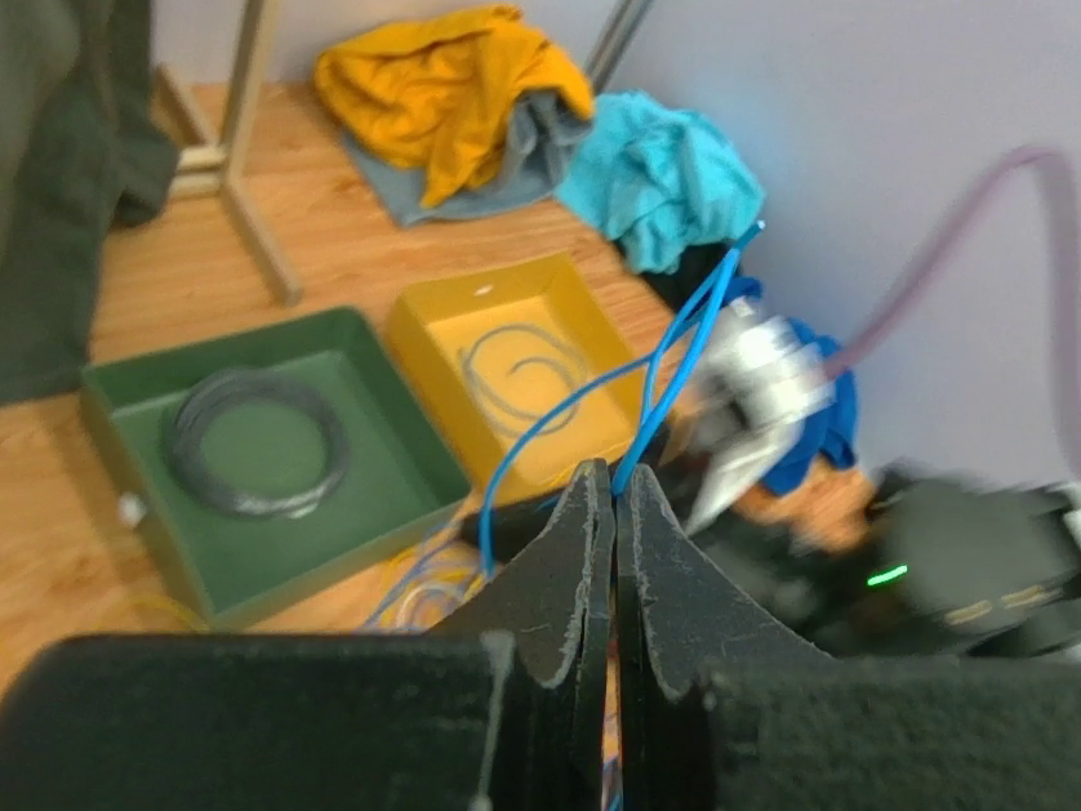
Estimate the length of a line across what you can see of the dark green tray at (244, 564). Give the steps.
Actual span ≈ 20.4 cm
Edge pixels: (143, 510), (403, 380)
Span in pixels = √((403 − 143)² + (510 − 380)²) = 291 px
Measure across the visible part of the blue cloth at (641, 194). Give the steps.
Actual span ≈ 16.9 cm
Edge pixels: (603, 235), (710, 123)
Span in pixels = √((710 − 603)² + (235 − 123)²) = 155 px
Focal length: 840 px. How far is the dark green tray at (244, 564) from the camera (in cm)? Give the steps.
Depth = focal length × actual span ÷ span in pixels = 840 × 20.4 ÷ 291 = 58.9 cm
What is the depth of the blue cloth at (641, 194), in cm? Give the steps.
Depth = focal length × actual span ÷ span in pixels = 840 × 16.9 ÷ 155 = 91.6 cm
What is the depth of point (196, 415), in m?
0.587
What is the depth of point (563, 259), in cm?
79.8
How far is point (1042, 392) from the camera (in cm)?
81.0
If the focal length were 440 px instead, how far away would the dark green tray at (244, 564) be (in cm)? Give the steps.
Depth = focal length × actual span ÷ span in pixels = 440 × 20.4 ÷ 291 = 30.8 cm
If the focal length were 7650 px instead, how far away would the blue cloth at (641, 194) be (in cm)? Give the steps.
Depth = focal length × actual span ÷ span in pixels = 7650 × 16.9 ÷ 155 = 834.1 cm
